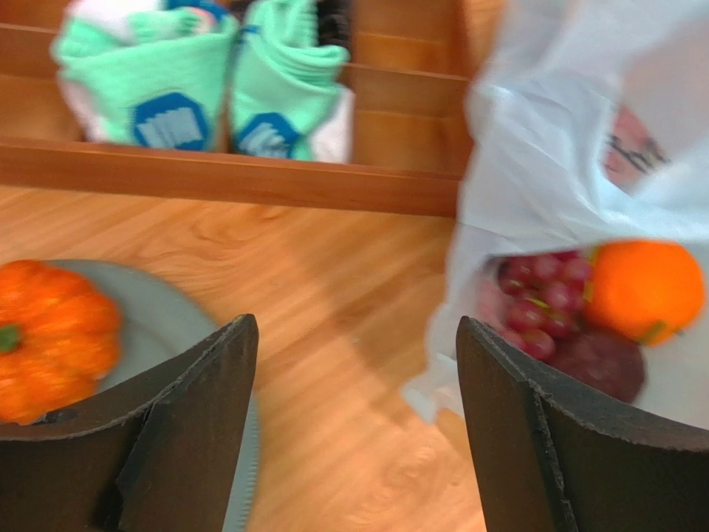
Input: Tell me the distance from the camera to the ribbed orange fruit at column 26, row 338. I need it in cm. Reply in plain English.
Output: Roughly 22.4 centimetres.
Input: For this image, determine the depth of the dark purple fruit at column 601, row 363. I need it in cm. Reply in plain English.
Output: The dark purple fruit at column 601, row 363 sits about 27.6 centimetres away.
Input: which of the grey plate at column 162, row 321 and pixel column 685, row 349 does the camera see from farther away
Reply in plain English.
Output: Looks like pixel column 685, row 349.
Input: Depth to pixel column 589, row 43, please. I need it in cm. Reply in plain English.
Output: About 15.7 centimetres.
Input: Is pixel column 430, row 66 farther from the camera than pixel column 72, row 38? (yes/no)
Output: yes
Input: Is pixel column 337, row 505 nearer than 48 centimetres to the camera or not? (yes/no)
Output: yes
